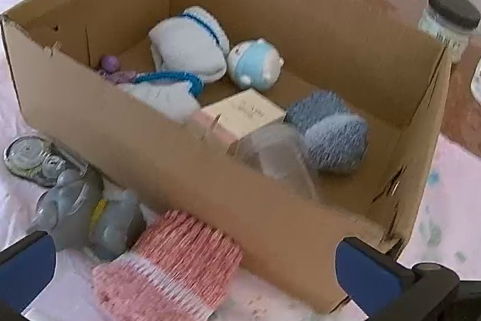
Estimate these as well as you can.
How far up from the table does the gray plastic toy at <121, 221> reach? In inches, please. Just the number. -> 1.5
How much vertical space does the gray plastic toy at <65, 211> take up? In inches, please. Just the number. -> 1.6
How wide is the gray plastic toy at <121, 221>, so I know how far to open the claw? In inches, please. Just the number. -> 1.1
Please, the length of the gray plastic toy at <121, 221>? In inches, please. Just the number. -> 1.7
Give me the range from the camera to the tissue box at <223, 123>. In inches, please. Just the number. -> 12.8
